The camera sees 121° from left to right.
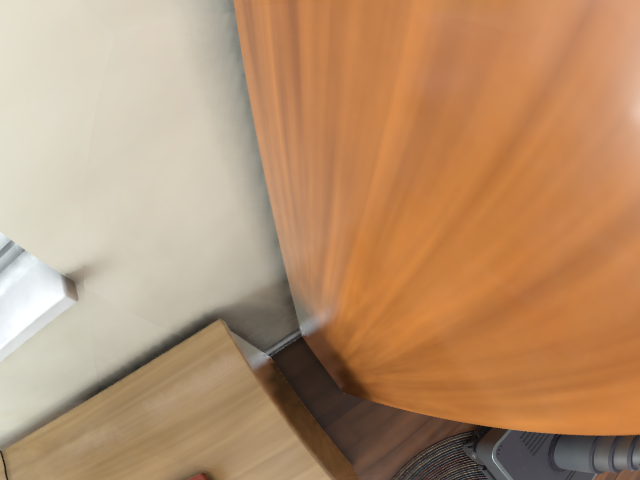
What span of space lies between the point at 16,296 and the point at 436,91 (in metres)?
0.436

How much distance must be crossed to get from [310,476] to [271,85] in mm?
548

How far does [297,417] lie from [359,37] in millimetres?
774

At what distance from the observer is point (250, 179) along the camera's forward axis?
0.340 metres

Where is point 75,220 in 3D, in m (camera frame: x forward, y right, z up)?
(0.214, -0.225, 0.018)

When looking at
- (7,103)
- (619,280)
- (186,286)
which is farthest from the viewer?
(186,286)

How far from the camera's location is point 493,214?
0.278 ft

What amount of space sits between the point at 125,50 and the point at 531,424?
13.11 inches

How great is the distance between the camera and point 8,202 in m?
0.148

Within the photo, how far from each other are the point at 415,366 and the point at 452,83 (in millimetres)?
214

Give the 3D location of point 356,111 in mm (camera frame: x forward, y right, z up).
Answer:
(117, 15, 54)

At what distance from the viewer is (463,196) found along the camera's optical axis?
93 mm

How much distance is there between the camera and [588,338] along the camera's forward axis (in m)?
0.066

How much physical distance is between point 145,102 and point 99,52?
58 millimetres

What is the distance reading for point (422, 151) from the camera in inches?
3.88

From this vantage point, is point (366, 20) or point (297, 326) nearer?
point (366, 20)

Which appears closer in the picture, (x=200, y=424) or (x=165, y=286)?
(x=165, y=286)

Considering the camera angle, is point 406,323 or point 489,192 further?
point 406,323

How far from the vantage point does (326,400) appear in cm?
111.5

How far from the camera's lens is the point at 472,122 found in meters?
0.073

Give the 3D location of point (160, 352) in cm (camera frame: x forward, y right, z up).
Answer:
(54.7, -33.7, -23.8)

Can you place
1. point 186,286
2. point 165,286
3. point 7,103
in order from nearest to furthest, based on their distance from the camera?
point 7,103
point 165,286
point 186,286

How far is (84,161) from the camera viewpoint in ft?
0.603
